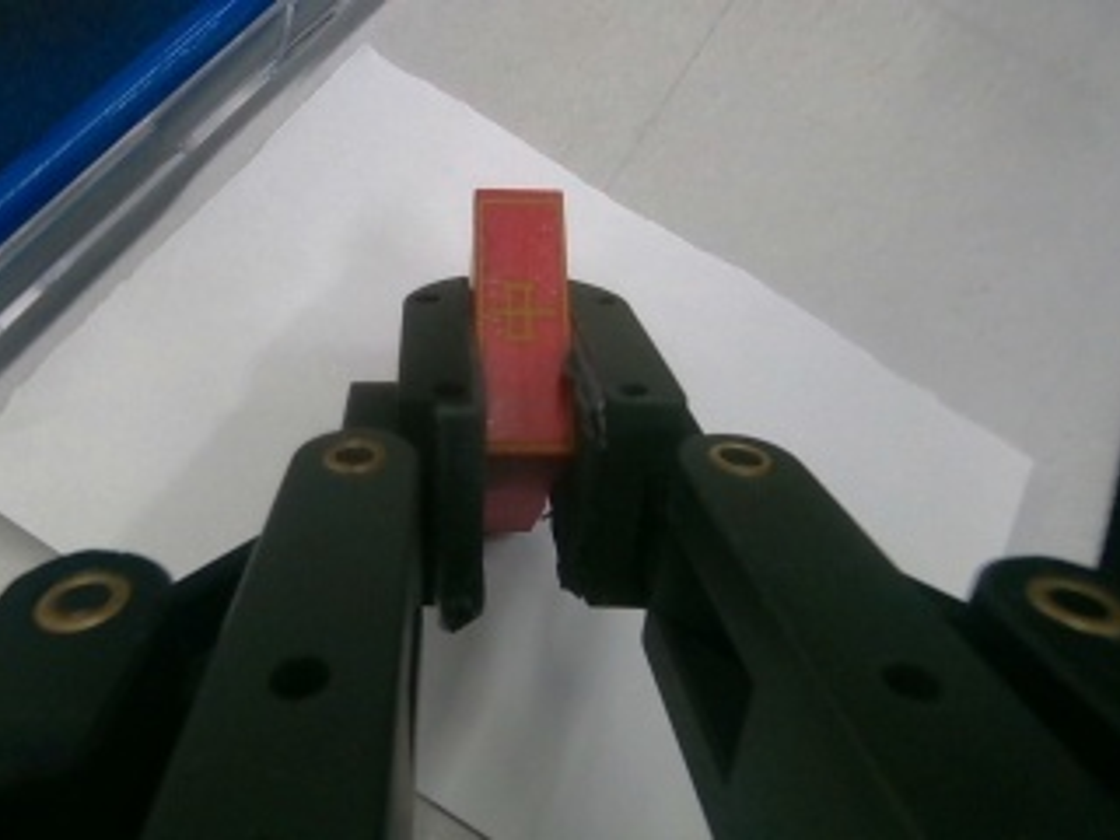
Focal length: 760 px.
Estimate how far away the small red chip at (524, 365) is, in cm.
10.8
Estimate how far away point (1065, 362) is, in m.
0.146
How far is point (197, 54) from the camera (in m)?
0.124
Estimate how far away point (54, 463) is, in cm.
11.2
